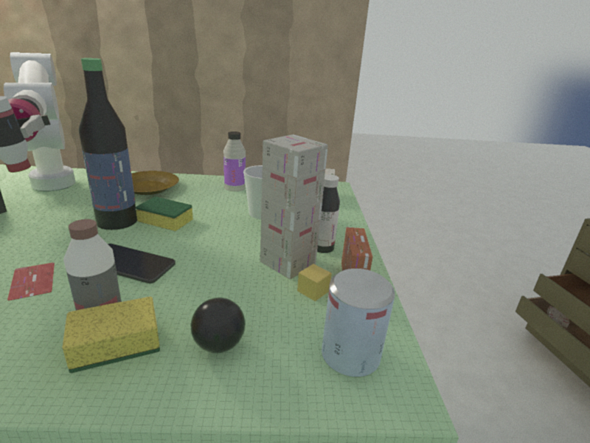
Input: depth of the ball at 217,325
Roughly is fine. Spell it out.
Output: Forty-four centimetres
Input: Can you tell how far the plate at 153,181 is from the camera? Roughly is fine. Spell it out.
Output: Ninety-six centimetres
Input: How far away does pixel 317,231 sit from the point where this was shot? Roughly is fine. Spell it out.
Output: Sixty-three centimetres
